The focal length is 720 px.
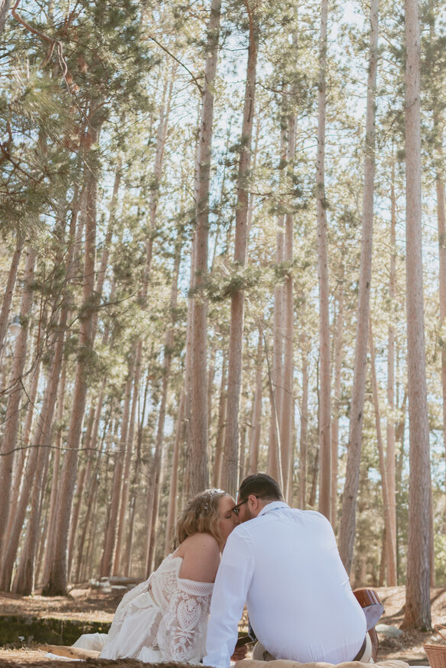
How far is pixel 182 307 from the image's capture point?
57.9ft

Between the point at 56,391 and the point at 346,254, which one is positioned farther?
the point at 346,254

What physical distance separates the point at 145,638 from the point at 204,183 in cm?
968

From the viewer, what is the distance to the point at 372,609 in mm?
4262

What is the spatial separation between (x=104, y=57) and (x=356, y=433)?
24.2 ft

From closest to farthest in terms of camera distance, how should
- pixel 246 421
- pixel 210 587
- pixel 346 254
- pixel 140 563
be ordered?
pixel 210 587, pixel 346 254, pixel 246 421, pixel 140 563

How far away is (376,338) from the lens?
87.9 feet

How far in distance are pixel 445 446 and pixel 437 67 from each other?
7838mm

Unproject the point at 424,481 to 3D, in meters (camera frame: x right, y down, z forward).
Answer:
(3.08, 2.25, 10.98)

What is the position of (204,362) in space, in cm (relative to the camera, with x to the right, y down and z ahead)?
(-31, 47, 1223)

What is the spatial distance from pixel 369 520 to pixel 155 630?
27.4 metres

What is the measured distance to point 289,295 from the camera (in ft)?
54.9

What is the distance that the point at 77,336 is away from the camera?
15.2m

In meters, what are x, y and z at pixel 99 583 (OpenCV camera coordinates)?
(-2.94, 5.94, 17.61)

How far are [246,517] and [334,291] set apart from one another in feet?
63.2

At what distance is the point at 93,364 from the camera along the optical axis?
45.1 feet

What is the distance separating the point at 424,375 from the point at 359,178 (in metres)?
10.1

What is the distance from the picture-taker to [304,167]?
15.7 metres

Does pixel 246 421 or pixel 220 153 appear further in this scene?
pixel 246 421

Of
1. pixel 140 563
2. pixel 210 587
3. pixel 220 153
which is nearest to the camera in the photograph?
pixel 210 587

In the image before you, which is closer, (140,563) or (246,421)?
(246,421)

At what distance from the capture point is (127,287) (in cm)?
1543

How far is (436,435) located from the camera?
106ft
